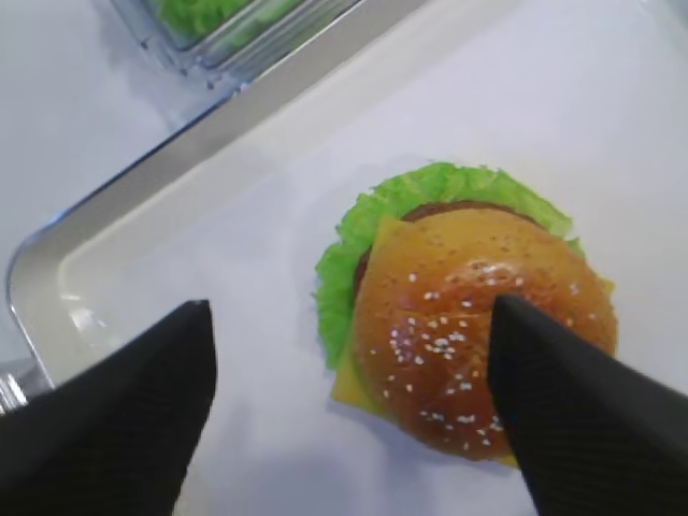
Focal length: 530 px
offset to the hamburger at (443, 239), gripper frame:
3.4 cm to the right, 0.2 cm up, 6.6 cm forward
offset to the white tray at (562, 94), gripper frame:
10.0 cm to the right, 4.1 cm up, 14.4 cm forward
